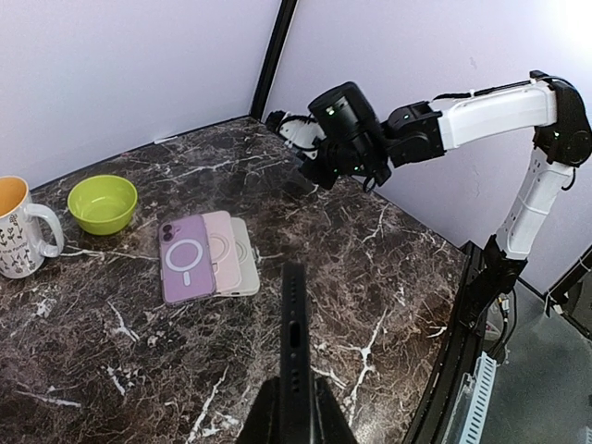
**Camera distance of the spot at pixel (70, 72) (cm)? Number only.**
42.2

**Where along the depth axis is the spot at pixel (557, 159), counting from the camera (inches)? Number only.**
13.1

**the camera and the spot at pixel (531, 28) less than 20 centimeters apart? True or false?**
false

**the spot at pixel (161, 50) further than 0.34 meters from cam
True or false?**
true

